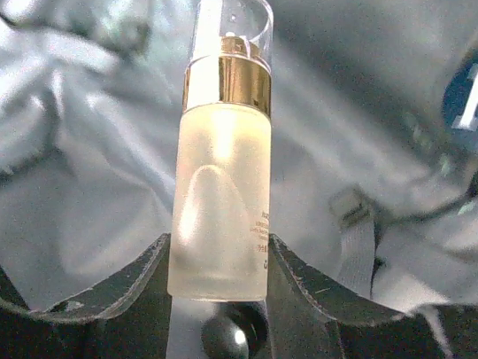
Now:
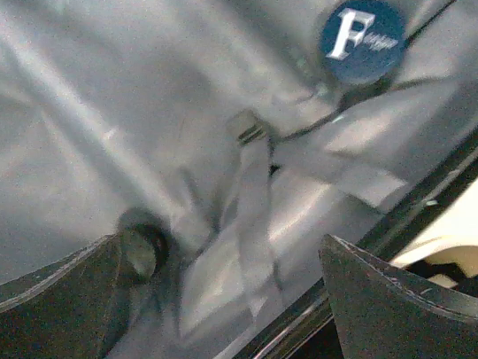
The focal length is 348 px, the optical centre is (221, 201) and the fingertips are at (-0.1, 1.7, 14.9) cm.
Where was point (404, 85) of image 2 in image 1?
out of view
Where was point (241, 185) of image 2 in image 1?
[341, 278]
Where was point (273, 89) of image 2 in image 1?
[379, 167]
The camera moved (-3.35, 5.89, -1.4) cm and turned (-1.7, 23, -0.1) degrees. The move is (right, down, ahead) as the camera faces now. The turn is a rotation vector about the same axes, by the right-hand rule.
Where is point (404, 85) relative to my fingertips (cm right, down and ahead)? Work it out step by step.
In image 1: out of view, so can't triangulate
Depth by eye ≈ 26.6 cm
Right of the camera ≈ 14.1 cm
Down from the camera ≈ -9.0 cm
From the fingertips = (right, down, depth) − fingertips = (14.1, -9.0, 26.6) − (-0.1, 1.7, 14.9) = (14.2, -10.7, 11.7) cm
Would closing now pinch that exact spot? no
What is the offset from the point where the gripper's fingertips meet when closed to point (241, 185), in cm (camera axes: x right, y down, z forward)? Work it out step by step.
In image 1: (341, 278)
Lens distortion: small
Without the rotation = (341, 278) rotated by (1.7, -23, 0.1) degrees = (196, 263)
Shift in y = 263 − 185 = 78 px
Pixels from centre = 263 − 201 = 62 px
Depth = (focal length × move down − pixels from centre × move ahead) / shift = (348 × 5.89 − 62 × (-1.4)) / 78 = (2049.72 − (-86.8)) / 78 = 2136.52 / 78 = 27.4 cm
Right of the camera = (x − centre x) × depth / focal length = (241 − 221) × 27.4 / 348 = 1.6 cm
Down from the camera = (y − centre y) × depth / focal length = (185 − 201) × 27.4 / 348 = -1.3 cm
From the fingertips = (right, down, depth) − fingertips = (1.6, -1.3, 27.4) − (-0.1, 1.7, 14.9) = (1.7, -3.0, 12.5) cm
Would closing now pinch that exact spot? no
